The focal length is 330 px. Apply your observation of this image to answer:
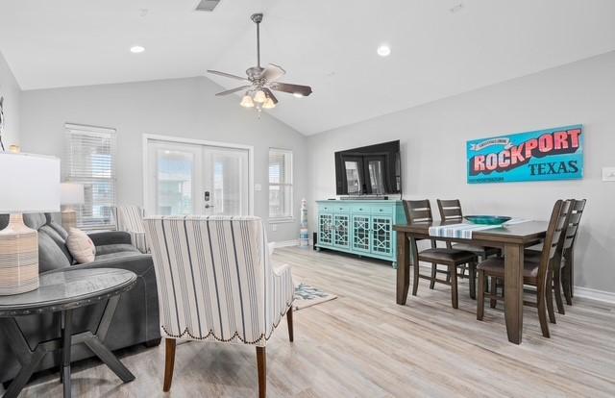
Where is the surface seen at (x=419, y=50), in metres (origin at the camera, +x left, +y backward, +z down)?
(-1.29, -3.76, -1.71)

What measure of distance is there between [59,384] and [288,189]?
5.19 m

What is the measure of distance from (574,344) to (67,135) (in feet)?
19.0

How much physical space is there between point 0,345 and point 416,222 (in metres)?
3.31

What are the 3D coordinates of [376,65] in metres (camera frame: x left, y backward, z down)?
(-0.89, -4.23, -1.72)

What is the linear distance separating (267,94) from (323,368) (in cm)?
260

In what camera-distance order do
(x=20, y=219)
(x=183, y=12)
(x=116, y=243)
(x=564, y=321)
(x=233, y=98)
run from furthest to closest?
(x=233, y=98), (x=116, y=243), (x=183, y=12), (x=564, y=321), (x=20, y=219)

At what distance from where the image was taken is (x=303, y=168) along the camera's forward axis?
22.7 ft

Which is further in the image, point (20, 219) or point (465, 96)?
point (465, 96)

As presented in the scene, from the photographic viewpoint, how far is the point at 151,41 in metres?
3.60

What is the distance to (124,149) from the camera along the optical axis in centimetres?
481

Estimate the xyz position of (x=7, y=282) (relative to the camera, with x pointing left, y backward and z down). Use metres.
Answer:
(1.38, -1.50, 0.38)

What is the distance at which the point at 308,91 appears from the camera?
11.0 feet

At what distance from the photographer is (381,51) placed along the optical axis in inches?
154

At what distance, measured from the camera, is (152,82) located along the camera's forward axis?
16.5ft

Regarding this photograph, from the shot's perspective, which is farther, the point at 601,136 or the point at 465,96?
the point at 465,96

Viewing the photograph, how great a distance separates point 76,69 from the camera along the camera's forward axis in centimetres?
381

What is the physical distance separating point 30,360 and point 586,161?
4.66 meters

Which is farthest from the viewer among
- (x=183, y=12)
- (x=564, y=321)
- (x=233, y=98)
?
(x=233, y=98)

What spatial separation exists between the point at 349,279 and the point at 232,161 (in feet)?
10.6

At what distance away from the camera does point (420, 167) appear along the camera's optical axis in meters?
4.80

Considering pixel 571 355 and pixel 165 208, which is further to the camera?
pixel 165 208

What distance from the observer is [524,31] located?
314 centimetres
